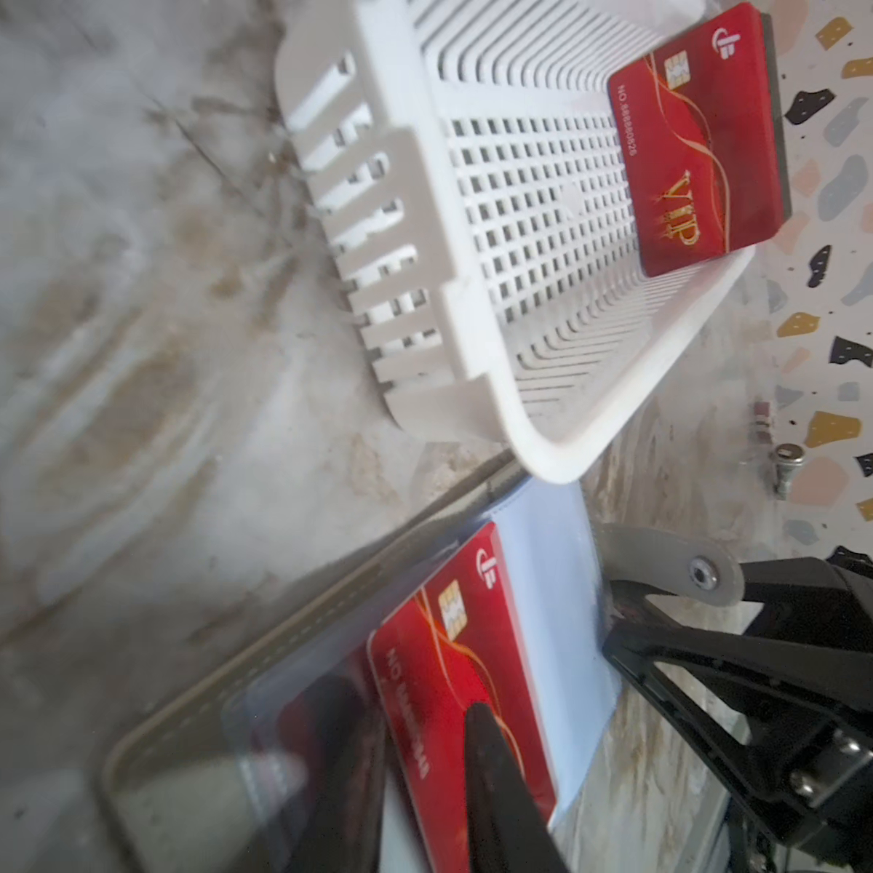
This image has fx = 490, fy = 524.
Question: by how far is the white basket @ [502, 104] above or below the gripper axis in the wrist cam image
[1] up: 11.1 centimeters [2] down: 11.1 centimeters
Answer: 1

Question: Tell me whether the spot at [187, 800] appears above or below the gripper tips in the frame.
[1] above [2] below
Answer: 2

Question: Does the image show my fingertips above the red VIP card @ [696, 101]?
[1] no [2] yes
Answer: 1

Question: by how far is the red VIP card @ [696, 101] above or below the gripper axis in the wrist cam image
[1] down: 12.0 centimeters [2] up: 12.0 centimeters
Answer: 2

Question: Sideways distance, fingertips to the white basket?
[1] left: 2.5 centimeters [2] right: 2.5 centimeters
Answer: 2

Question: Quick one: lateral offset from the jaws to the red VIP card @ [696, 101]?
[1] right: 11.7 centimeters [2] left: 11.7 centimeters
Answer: 1

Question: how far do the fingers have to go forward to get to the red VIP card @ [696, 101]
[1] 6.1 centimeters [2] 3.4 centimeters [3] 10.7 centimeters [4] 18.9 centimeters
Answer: 4

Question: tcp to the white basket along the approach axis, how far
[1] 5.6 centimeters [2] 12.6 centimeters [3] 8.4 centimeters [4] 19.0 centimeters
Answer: 2

